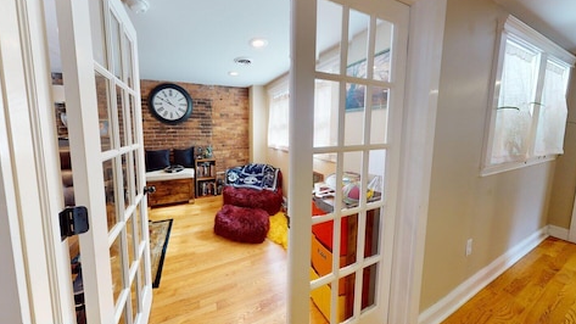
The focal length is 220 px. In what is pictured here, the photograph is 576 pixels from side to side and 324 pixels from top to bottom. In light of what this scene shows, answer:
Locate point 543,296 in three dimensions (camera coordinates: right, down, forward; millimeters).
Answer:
(1744, 921, 2008)

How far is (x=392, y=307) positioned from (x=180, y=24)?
2.32 meters

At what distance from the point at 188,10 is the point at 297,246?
1549 millimetres

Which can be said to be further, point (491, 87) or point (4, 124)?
point (491, 87)

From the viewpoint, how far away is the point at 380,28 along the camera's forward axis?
1137 mm

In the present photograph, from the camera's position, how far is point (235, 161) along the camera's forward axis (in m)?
4.23

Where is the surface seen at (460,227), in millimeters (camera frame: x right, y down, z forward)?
(1044, 388, 1658)

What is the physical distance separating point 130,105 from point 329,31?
1.14 meters

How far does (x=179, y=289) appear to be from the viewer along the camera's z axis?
1.67 m

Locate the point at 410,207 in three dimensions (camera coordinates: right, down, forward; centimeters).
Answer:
(61, 22, 133)

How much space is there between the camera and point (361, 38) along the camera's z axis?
45.6 inches

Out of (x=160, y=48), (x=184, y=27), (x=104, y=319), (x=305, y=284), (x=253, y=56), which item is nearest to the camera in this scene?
(x=104, y=319)

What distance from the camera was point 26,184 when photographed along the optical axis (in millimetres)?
382

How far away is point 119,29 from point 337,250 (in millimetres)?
1505

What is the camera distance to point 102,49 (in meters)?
0.71

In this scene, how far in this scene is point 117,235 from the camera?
0.85 m

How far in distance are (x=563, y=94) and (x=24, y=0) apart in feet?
12.3

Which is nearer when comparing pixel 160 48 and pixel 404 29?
pixel 404 29

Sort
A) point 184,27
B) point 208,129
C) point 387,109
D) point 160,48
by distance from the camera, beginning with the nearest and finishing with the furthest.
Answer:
point 387,109
point 184,27
point 160,48
point 208,129

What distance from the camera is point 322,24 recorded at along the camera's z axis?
115cm

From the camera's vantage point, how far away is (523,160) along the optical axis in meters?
2.07

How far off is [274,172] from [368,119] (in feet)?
7.75

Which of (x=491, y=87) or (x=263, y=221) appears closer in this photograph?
(x=491, y=87)
